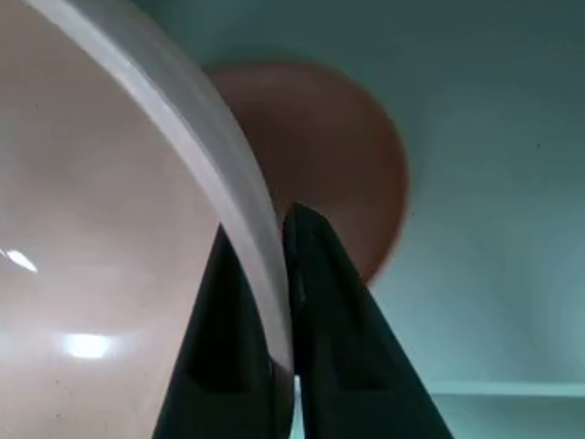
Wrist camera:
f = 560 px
> Distance of the point at (486,24) from the lens?
approximately 10.6 inches
> Depth to the point at (379,11), please.
approximately 11.3 inches
> For the point at (140,143) and the point at (403,312), whose distance to the camera is larger?
the point at (403,312)
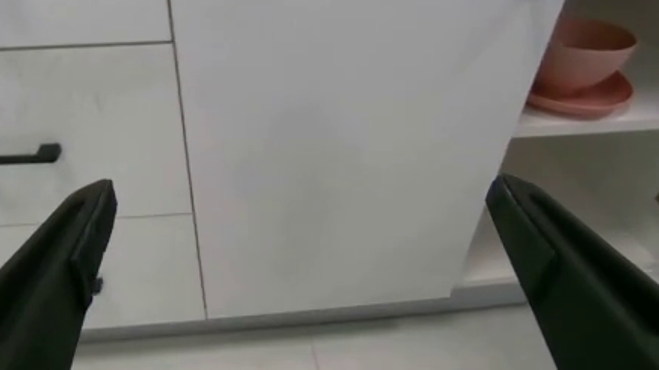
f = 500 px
> Distance of the point at (479,260) from the lens?
approximately 32.7 inches
> Depth to the point at (653,151), please.
approximately 34.5 inches
> For the point at (495,308) and the point at (398,141), whose distance to the camera is larger?
the point at (495,308)
